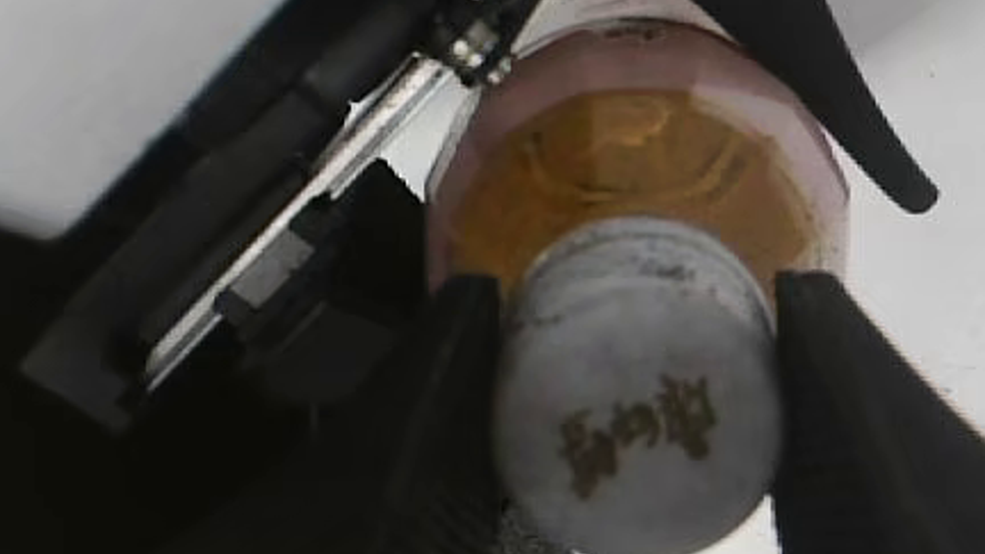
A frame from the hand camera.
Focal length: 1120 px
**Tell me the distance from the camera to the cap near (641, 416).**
104 mm

